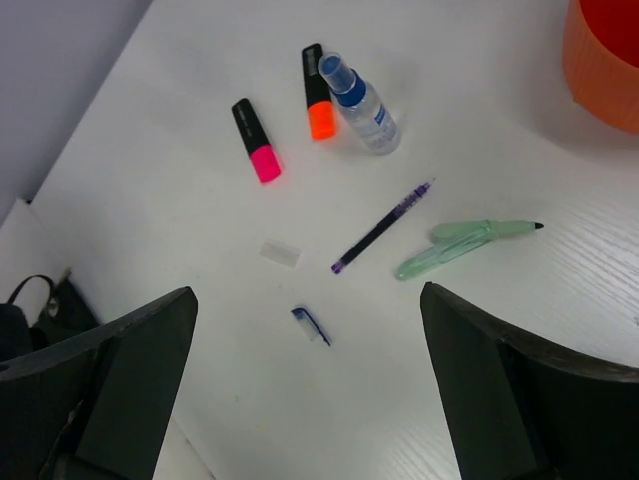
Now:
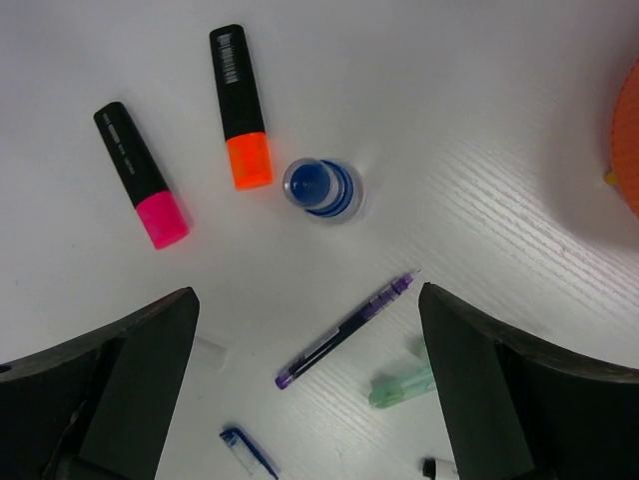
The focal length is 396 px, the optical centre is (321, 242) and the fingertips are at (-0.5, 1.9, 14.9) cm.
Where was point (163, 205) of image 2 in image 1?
[266, 154]
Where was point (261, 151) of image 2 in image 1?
[328, 113]
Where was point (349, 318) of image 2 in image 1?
[385, 217]
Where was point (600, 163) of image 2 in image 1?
[569, 91]
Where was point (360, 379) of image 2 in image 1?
[393, 263]
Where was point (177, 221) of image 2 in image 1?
[274, 165]
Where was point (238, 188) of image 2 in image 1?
[313, 139]
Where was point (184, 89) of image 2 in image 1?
[284, 86]
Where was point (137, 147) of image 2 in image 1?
[253, 121]
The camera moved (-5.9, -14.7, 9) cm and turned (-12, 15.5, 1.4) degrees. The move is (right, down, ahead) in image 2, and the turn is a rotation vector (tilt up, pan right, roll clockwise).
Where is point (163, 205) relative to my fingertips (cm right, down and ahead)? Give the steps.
In image 1: (266, 154)
Lens distortion: small
Without the rotation = (266, 154) rotated by (12, -15.5, -1.4) degrees = (136, 52)
Disparity in y = 52 - 205 = -153 px
Pixels from centre = 52 - 242 = -190 px
Depth = (focal length * move down - pixels from centre * move ahead) / disparity = (396 * (-14.7) - (-190) * 9) / (-153) = (-5821.2 - (-1710)) / (-153) = -4111.2 / (-153) = 26.9 cm
Right of the camera = (x - centre x) * depth / focal length = (163 - 321) * 26.9 / 396 = -10.7 cm
Down from the camera = (y - centre y) * depth / focal length = (205 - 242) * 26.9 / 396 = -2.5 cm
Offset = (right, down, depth) - fingertips = (-10.7, -2.5, 26.9) - (-0.5, 1.9, 14.9) = (-10.2, -4.4, 12.0) cm
Would the fingertips close on that exact spot? no
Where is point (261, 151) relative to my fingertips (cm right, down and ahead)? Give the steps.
In image 1: (328, 113)
Lens distortion: small
Without the rotation = (328, 113) rotated by (12, -15.5, -1.4) degrees = (209, 7)
Disparity in y = 7 - 151 = -144 px
Pixels from centre = 7 - 242 = -235 px
Depth = (focal length * move down - pixels from centre * move ahead) / disparity = (396 * (-14.7) - (-235) * 9) / (-144) = (-5821.2 - (-2115)) / (-144) = -3706.2 / (-144) = 25.7 cm
Right of the camera = (x - centre x) * depth / focal length = (261 - 321) * 25.7 / 396 = -3.9 cm
Down from the camera = (y - centre y) * depth / focal length = (151 - 242) * 25.7 / 396 = -5.9 cm
Offset = (right, down, depth) - fingertips = (-3.9, -5.9, 25.7) - (-0.5, 1.9, 14.9) = (-3.4, -7.8, 10.8) cm
Would the fingertips close on that exact spot? no
